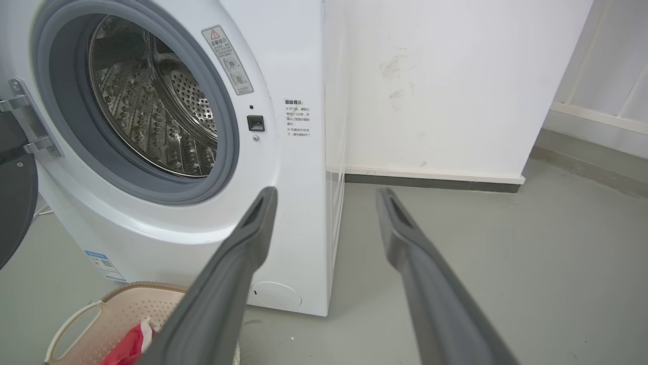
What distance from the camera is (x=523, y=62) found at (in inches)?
28.46

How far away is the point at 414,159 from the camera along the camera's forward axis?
967 millimetres

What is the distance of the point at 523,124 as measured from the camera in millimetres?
818

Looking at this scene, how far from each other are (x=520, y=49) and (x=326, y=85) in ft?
2.483

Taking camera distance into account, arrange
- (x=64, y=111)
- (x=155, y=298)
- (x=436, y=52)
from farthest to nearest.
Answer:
(x=436, y=52), (x=155, y=298), (x=64, y=111)

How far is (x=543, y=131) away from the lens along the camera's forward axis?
1.317 meters

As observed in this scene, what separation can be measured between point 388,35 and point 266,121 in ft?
2.050

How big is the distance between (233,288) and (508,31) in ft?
3.130

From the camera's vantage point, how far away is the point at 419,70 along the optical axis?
79.9 cm

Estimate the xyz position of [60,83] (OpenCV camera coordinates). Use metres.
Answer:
(-0.426, -0.153, 0.385)

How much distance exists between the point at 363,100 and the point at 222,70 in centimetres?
65.0

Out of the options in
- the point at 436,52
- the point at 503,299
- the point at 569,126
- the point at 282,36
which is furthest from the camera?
the point at 569,126

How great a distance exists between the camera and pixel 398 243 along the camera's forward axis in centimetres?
8.6

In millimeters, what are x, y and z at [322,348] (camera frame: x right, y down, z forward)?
(0, 371, 535)

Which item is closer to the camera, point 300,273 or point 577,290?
point 300,273

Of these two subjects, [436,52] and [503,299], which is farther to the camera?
[436,52]

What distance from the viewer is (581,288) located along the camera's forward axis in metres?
0.616

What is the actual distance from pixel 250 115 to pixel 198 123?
55.2 cm

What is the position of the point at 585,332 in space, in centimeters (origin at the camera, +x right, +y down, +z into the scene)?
(60.4, 35.3, 52.6)

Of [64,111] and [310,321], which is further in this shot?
[310,321]

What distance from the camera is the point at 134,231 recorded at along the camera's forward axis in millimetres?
503

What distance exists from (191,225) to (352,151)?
672 mm

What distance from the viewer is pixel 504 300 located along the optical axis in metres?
0.606
